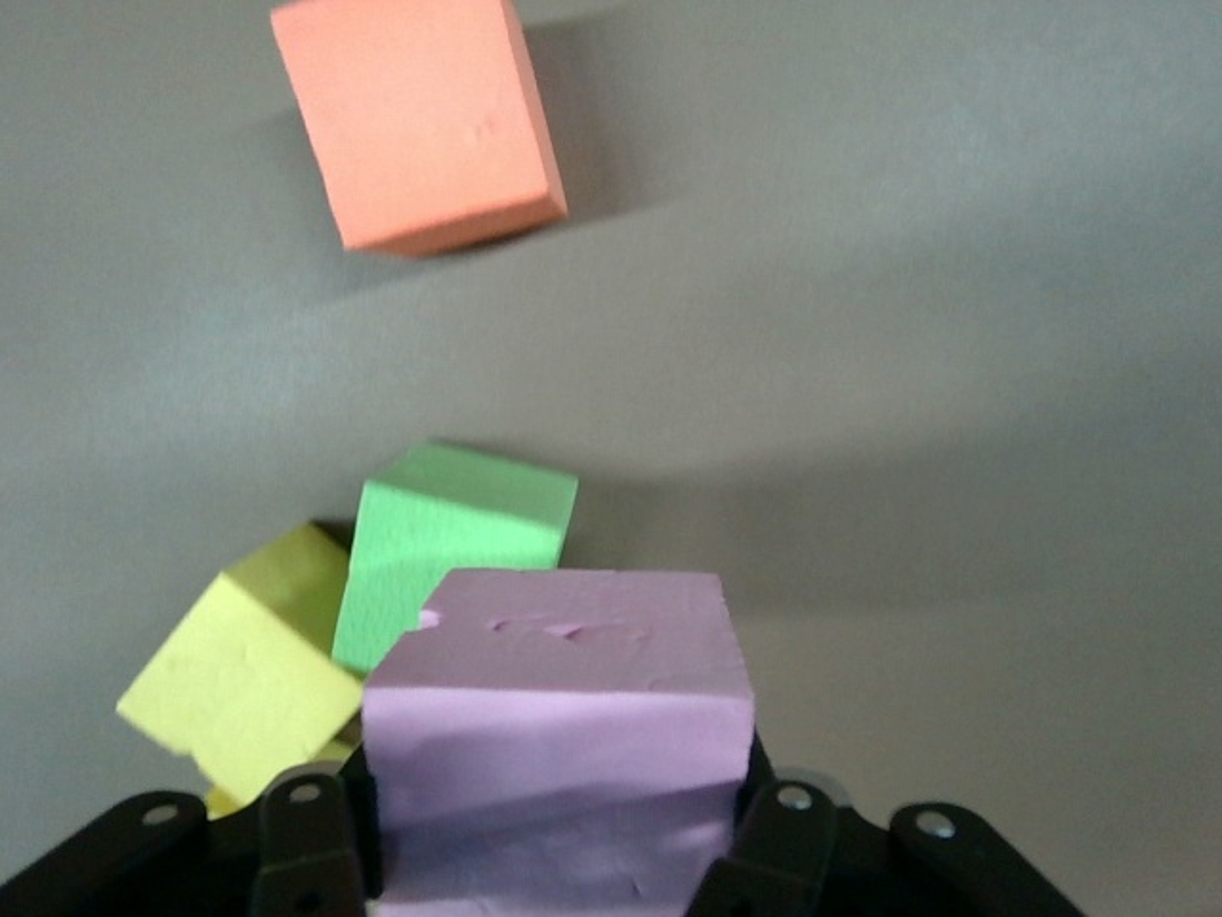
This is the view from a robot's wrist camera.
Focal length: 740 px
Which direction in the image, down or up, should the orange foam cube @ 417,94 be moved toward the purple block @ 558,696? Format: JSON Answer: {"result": "down"}
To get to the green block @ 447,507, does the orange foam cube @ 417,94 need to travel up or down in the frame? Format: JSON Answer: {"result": "down"}
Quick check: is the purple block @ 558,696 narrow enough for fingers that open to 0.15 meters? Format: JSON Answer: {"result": true}
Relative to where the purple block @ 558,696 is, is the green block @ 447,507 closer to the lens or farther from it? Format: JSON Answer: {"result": "farther"}
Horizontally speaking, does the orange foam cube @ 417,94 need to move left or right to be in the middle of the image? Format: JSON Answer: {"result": "right"}
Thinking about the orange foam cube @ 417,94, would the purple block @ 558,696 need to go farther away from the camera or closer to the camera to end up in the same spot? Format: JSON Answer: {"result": "farther"}
